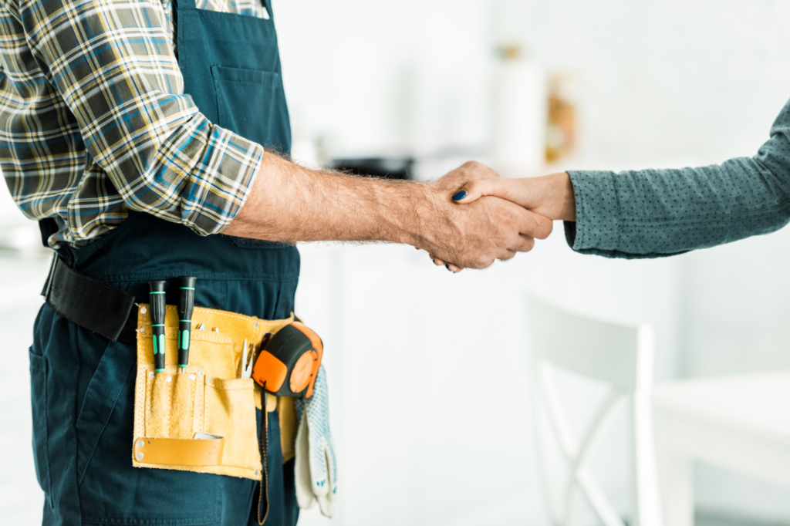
(1) Looking at the picture, what's the actual width of the tape measure at (290,362)? Use a full sentence.
Solution: The physical width of the tape measure at (290,362) comes out to 3 in.
(2) Calculate the distance from the shirt cuff at (594,210) to the work glove at (315,450). Use a full sentence.
Solution: The shirt cuff at (594,210) and the work glove at (315,450) sit about 17 in from each other.
(3) What distance is the green handled screwdriver at (185,317) from the camera at? Use a full sentence.
Solution: The green handled screwdriver at (185,317) is at a depth of 44 in.
(4) Looking at this photo, what's the depth of the tape measure at (290,362)? Use a full sentence.
Solution: Along the camera's viewing axis, the tape measure at (290,362) is 47 in out.
(5) Could you estimate how far the shirt cuff at (594,210) is from the camera? Use a full sentence.
Solution: The shirt cuff at (594,210) lies at roughly 51 in from the camera.
